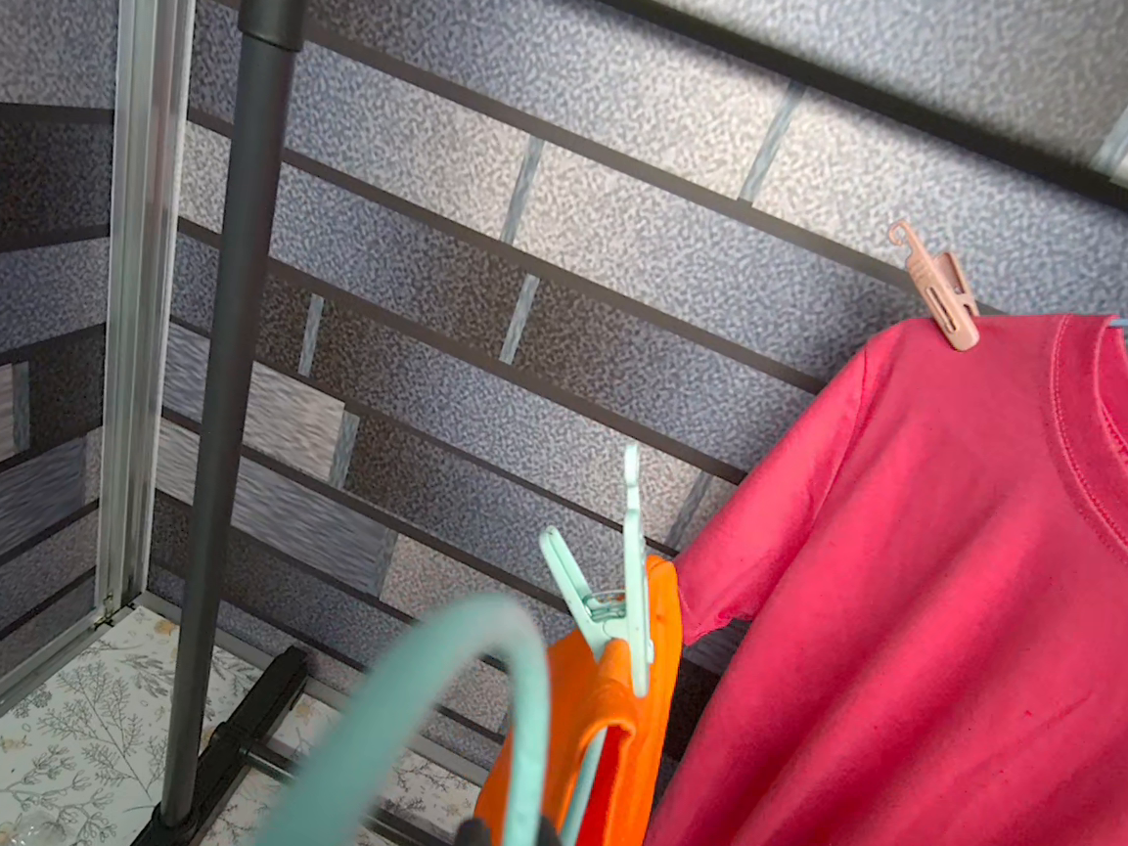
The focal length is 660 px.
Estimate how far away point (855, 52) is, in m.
0.410
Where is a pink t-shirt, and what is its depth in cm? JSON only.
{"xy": [1044, 807], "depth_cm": 32.9}
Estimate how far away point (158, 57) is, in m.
0.494
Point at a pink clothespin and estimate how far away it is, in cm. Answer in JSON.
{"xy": [939, 277], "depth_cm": 36.6}
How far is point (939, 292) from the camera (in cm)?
36.6
